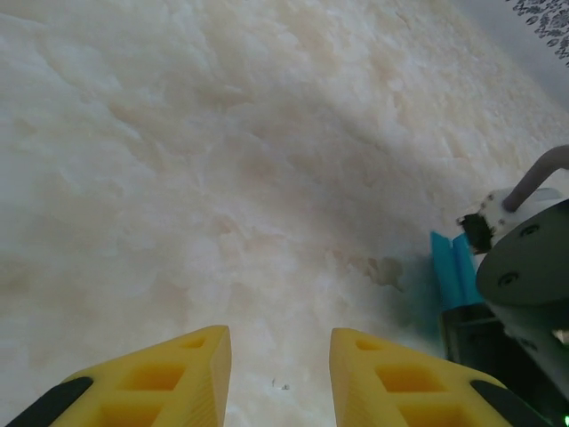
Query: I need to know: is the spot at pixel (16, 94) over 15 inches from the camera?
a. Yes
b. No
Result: b
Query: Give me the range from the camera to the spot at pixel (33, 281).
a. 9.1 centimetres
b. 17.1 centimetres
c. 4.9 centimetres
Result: b
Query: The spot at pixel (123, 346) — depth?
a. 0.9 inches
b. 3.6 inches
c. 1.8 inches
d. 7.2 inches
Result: d
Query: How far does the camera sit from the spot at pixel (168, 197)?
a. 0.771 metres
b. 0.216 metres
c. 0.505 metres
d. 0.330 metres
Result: b
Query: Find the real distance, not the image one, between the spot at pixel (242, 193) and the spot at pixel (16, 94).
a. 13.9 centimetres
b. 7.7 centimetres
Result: a
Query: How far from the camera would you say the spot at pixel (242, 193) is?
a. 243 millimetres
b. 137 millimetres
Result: a
